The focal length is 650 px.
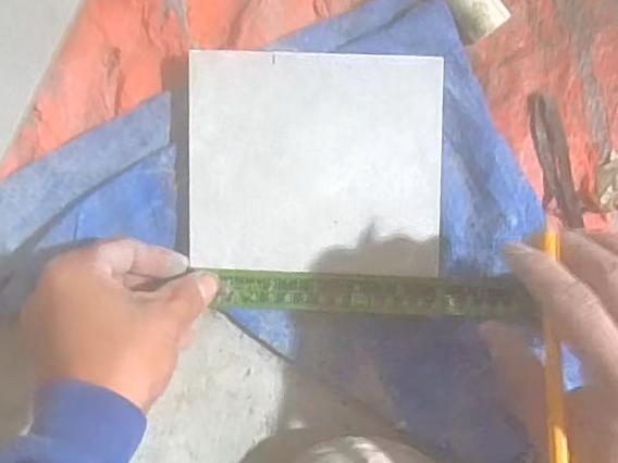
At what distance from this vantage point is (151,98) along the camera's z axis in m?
0.380

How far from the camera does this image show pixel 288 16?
38.3 centimetres

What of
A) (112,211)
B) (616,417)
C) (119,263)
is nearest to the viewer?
(616,417)

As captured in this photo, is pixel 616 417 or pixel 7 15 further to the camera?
pixel 7 15

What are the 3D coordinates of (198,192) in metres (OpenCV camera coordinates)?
(-0.064, -0.022, 0.372)

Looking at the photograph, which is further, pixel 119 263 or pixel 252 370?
pixel 252 370

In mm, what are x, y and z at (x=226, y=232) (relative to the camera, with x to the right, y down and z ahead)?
(-48, 0, 376)

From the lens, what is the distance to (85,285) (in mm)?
304

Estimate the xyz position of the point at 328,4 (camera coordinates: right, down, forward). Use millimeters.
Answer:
(11, -136, 388)

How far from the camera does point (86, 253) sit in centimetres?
32.3

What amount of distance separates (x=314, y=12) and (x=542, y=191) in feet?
0.581

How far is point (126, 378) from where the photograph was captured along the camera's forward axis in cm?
28.7

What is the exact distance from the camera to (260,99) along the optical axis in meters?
0.370

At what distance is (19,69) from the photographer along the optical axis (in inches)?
14.25

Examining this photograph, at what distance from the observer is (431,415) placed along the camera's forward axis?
0.392 metres

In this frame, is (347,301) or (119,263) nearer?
(119,263)

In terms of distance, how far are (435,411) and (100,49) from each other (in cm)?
29.2

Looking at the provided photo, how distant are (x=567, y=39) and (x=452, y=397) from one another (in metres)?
0.232

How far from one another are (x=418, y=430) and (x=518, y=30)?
253 mm

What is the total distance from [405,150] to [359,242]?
6.1cm

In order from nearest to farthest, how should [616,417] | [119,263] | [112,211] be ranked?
[616,417]
[119,263]
[112,211]

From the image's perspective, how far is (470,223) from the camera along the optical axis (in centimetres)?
39.7

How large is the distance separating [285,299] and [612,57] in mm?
254
